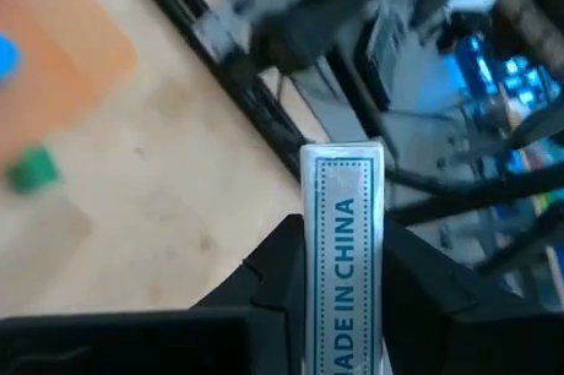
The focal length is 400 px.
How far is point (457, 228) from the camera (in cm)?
413.5
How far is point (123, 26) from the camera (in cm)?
46.0
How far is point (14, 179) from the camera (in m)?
0.310
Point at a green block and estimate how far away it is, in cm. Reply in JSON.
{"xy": [33, 173], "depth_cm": 30.2}
